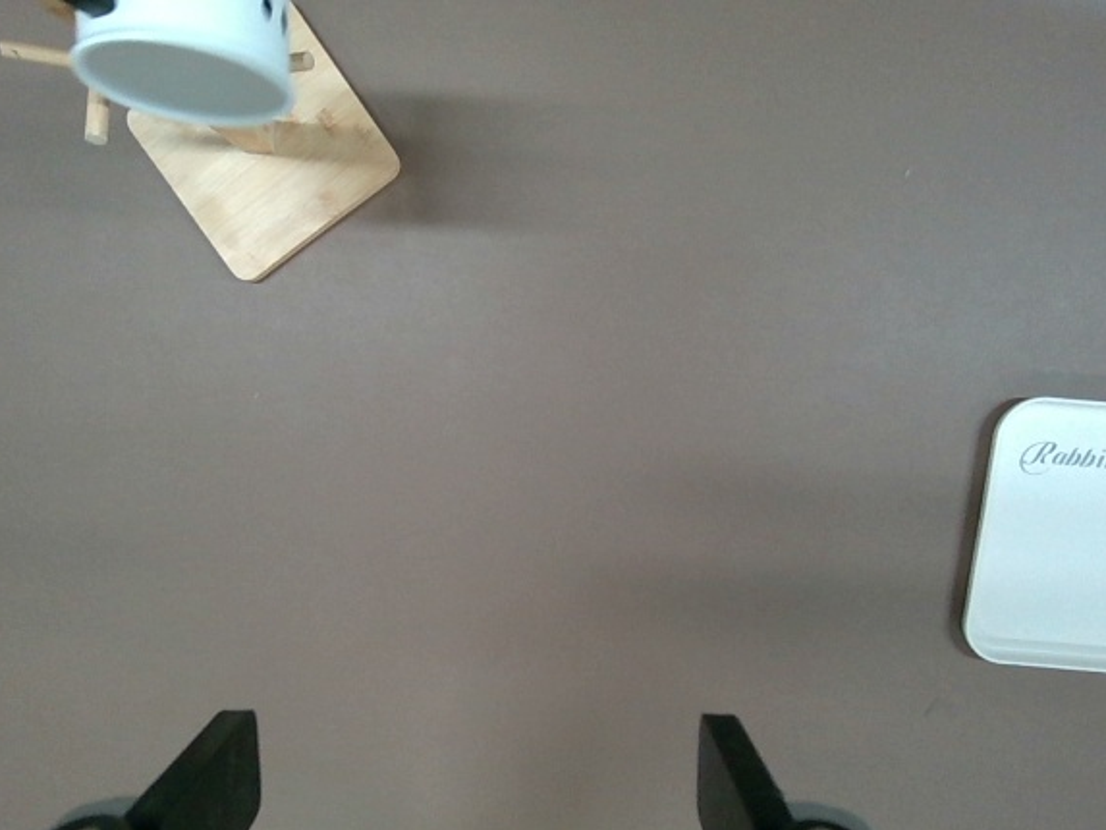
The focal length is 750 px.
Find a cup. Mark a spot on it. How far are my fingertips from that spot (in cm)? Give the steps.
Where the fingertips would meet: pixel (478, 754), depth ≈ 16.4 cm
Cup: pixel (203, 62), depth ≈ 33.5 cm
Forward = object depth - fingertip depth = 33.5 - 16.4 = 17.1 cm
Right of the fingertips ≈ -13.5 cm
Down from the fingertips ≈ -24.7 cm
Straight-line distance = √(forward² + right² + down²) = √(17.1² + (-13.5)² + (-24.7)²) = 32.9 cm
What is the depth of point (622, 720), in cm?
64.2
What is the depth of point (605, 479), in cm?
61.5
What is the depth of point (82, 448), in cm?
62.5
